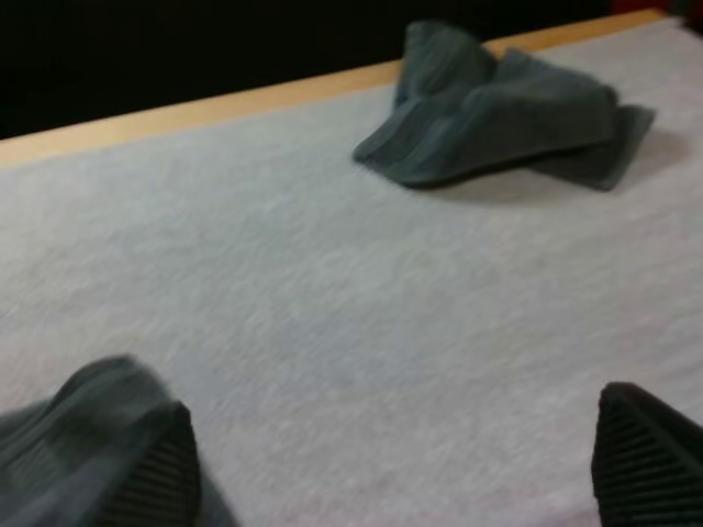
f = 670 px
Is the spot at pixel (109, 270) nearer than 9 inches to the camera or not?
no

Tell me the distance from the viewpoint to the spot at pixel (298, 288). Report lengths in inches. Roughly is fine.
20 inches

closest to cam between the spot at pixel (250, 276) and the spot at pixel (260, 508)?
the spot at pixel (260, 508)

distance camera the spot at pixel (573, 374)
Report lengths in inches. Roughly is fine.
17 inches

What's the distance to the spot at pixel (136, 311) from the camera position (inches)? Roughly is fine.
19 inches

